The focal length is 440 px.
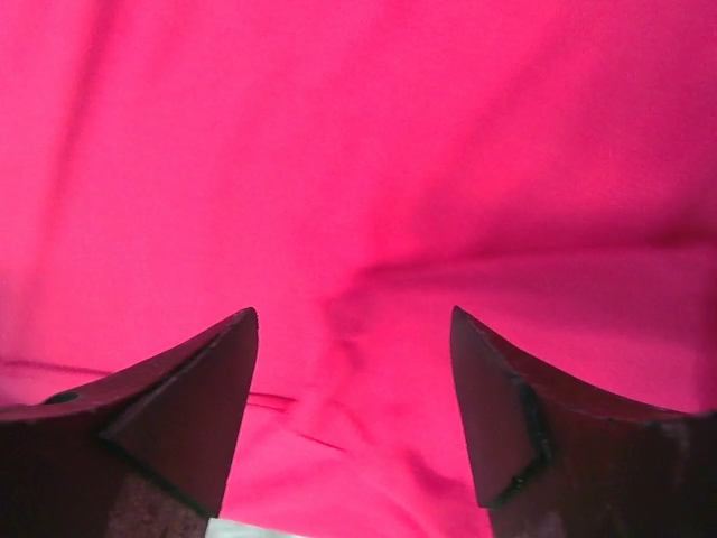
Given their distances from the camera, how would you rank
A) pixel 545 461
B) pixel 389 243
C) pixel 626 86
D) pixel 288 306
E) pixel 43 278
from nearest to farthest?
pixel 545 461
pixel 626 86
pixel 389 243
pixel 288 306
pixel 43 278

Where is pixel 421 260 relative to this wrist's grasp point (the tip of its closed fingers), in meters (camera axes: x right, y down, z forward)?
(0.029, -0.021, 0.041)

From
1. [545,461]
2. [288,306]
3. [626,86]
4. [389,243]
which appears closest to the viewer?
[545,461]

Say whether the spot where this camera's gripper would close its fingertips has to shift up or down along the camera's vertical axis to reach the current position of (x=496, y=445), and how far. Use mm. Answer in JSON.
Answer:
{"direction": "down", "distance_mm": 19}

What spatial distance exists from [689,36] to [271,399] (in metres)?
0.234

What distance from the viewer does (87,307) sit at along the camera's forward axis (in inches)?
10.81

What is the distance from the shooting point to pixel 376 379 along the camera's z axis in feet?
0.689

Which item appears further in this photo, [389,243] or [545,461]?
[389,243]

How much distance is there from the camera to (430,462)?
0.210 metres

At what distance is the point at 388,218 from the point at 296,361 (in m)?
0.090

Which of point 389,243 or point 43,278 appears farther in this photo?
point 43,278

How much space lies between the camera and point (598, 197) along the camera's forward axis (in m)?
0.159

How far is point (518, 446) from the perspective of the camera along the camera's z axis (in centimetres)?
8.0

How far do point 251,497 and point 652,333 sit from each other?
0.758 feet

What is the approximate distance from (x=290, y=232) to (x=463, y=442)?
0.126m

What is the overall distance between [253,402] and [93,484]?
0.187 metres

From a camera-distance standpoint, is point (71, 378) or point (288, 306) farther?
point (71, 378)

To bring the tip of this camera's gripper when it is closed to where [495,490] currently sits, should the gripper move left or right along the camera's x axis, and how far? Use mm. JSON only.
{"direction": "right", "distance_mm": 33}

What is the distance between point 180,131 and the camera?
0.217m

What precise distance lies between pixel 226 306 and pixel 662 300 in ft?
0.649

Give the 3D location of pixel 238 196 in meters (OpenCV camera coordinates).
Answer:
(-0.063, -0.034, 0.215)

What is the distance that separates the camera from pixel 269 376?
0.235 meters

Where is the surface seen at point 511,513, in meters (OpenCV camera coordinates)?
(0.028, 0.048, 0.084)

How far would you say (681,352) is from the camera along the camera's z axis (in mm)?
161

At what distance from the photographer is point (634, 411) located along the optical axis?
0.066m

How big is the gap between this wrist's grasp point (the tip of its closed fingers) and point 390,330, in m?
0.056

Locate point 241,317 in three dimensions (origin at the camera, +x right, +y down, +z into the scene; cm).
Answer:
(-3.8, 1.5, 13.3)
